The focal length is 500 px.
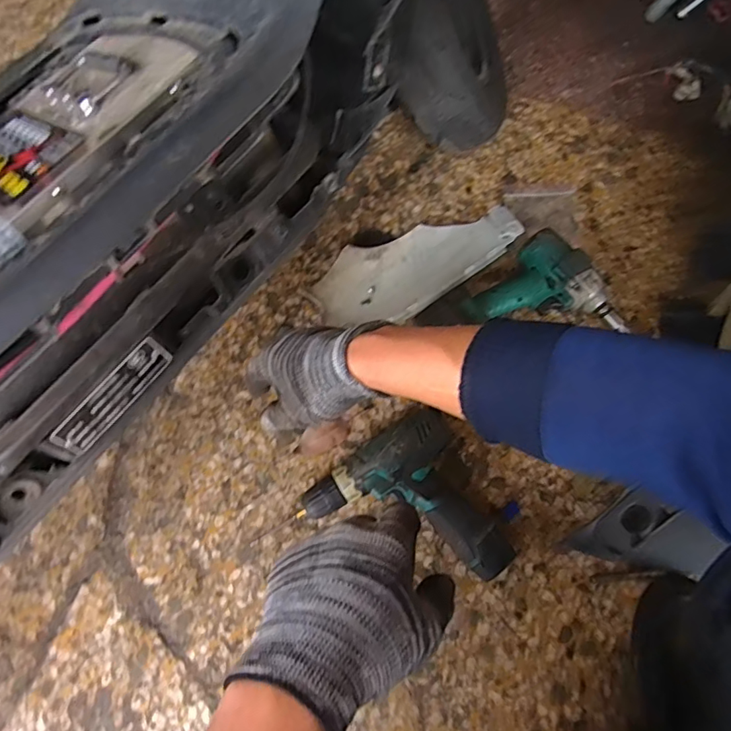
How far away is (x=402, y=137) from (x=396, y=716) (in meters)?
0.775

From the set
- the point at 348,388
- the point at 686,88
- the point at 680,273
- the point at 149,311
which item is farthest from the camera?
the point at 686,88

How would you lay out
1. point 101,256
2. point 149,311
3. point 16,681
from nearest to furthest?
point 101,256 < point 149,311 < point 16,681

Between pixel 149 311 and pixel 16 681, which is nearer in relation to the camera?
pixel 149 311

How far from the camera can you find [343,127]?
52.3 cm

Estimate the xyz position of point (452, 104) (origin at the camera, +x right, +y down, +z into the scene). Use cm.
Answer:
(9.5, -28.4, 54.5)

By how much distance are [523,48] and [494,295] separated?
483 mm

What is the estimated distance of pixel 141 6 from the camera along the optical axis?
1.454 feet

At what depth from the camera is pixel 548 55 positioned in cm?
82.4

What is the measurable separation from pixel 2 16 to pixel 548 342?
45.03 inches

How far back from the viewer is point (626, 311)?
2.266 feet

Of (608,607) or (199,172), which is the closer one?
(199,172)

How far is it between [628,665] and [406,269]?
541mm

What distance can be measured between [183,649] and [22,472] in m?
0.299

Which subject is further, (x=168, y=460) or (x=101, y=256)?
(x=168, y=460)

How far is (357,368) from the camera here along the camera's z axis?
34.4cm

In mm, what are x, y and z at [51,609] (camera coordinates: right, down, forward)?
(-366, 285, 583)

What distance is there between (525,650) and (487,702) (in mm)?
69

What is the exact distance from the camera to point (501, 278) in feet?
2.310

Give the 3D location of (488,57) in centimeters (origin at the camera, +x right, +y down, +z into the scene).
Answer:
(17.6, -44.2, 71.9)

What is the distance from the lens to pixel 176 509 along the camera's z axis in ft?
2.016

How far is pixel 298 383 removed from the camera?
0.367m

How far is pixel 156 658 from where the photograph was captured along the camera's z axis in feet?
1.851
